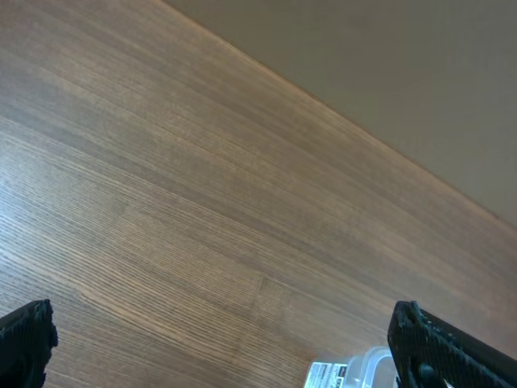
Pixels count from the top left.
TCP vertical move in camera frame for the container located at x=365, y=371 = down
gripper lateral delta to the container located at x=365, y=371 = 11 cm right
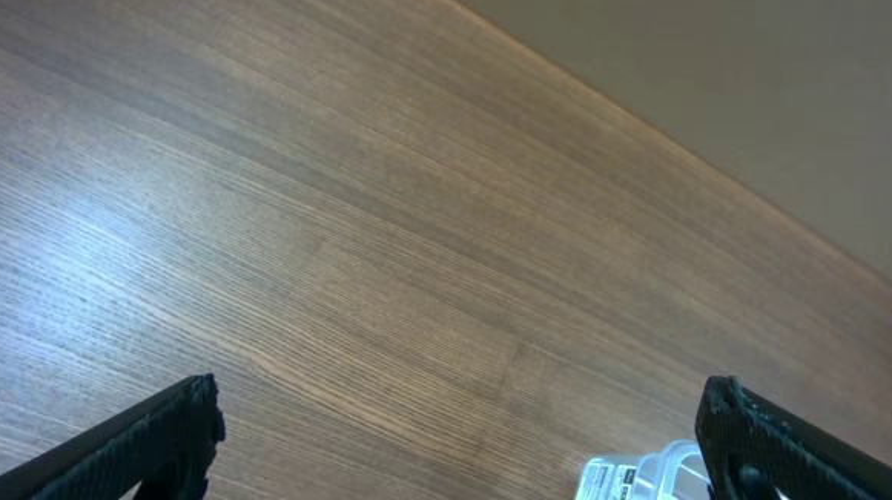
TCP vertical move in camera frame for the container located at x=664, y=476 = down
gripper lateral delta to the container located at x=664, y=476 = 11 cm right
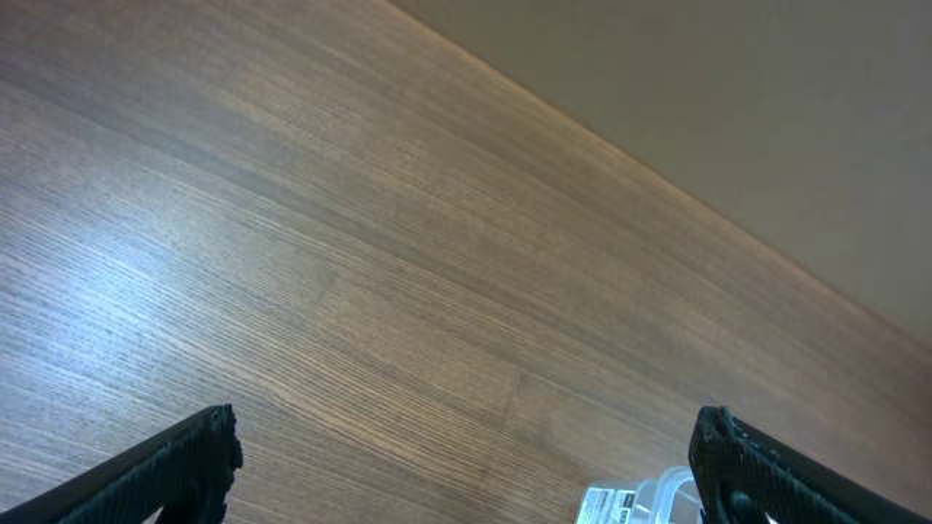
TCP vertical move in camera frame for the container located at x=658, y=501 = down
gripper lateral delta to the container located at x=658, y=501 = 11 cm right
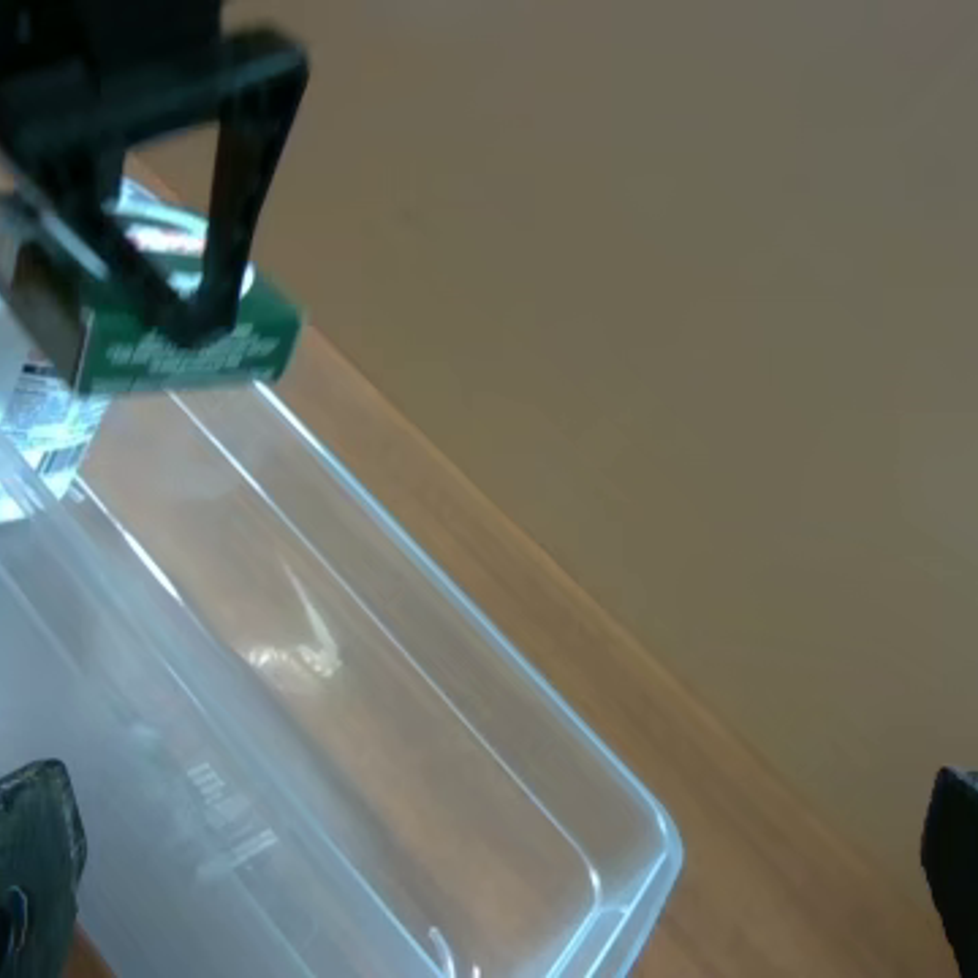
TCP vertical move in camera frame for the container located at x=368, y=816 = down
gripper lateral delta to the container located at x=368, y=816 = 6 cm left
